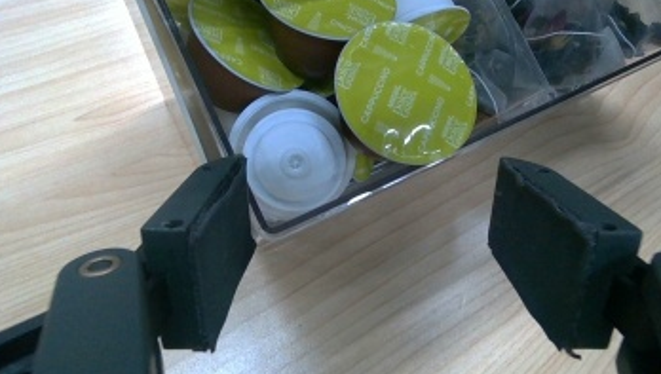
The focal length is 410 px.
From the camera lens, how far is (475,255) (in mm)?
208

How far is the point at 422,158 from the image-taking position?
13.9 centimetres

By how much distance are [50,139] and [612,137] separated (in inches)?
13.76

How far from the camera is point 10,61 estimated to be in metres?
0.293

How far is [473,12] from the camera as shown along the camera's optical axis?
0.198 m

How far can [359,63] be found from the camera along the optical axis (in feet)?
0.461

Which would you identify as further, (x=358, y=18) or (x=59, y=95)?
(x=59, y=95)

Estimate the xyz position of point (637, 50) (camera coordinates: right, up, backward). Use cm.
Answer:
(16.7, 7.5, -21.8)

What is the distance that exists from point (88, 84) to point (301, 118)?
0.675 ft

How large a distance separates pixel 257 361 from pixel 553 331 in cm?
13.0

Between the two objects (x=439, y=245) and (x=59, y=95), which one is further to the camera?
(x=59, y=95)

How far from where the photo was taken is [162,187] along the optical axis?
0.230 metres

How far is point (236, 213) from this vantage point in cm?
9.5

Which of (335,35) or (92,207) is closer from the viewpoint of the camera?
(335,35)

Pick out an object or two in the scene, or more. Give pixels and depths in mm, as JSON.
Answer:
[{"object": "white coffee capsule", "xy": [293, 158], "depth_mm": 145}, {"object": "green-lidded capsule", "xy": [405, 93], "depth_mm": 141}]

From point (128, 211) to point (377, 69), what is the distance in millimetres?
156

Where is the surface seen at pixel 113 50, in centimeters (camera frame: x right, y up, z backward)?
(-15.6, 9.8, -30.2)

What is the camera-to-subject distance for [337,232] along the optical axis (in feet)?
0.704
